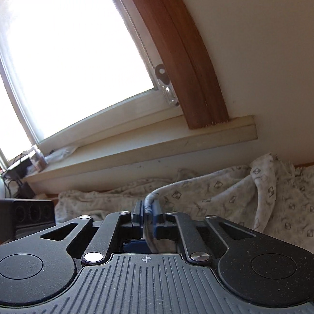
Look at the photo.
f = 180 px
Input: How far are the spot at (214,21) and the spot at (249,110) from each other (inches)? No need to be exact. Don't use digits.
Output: Six inches
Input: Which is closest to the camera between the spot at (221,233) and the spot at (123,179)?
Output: The spot at (221,233)
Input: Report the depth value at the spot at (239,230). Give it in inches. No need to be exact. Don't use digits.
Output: Three inches
